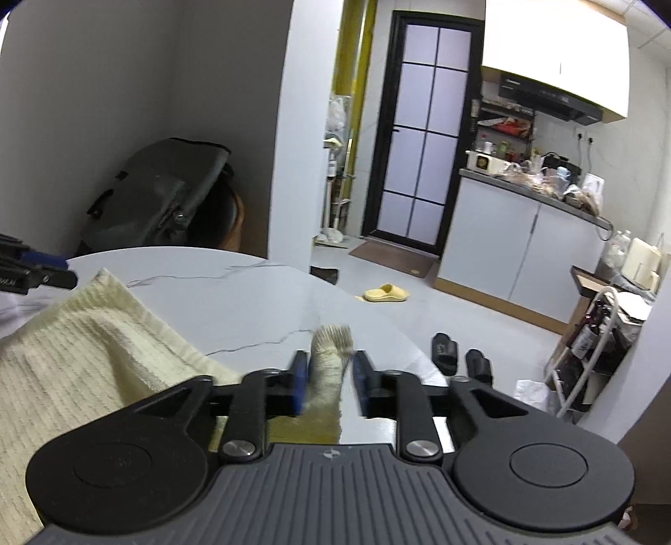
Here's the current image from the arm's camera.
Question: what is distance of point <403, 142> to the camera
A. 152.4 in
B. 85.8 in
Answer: B

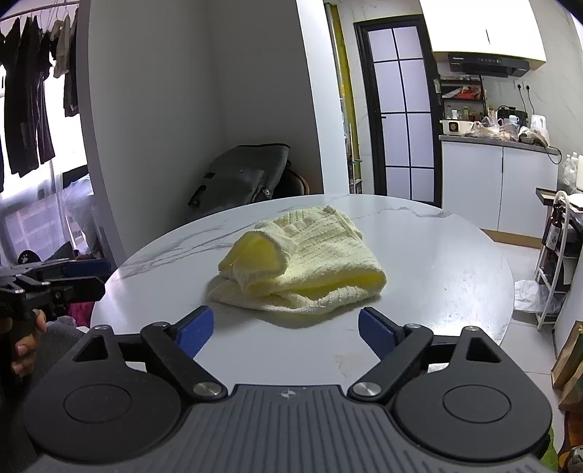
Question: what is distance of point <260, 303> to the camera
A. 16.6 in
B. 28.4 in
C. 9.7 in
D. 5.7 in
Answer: C

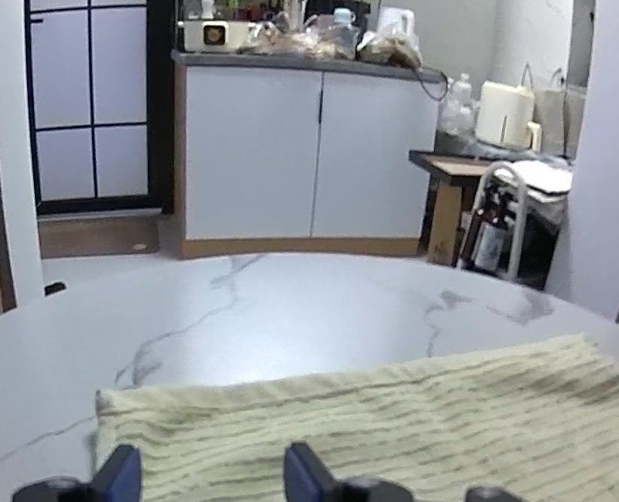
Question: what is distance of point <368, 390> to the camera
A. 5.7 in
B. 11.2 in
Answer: B

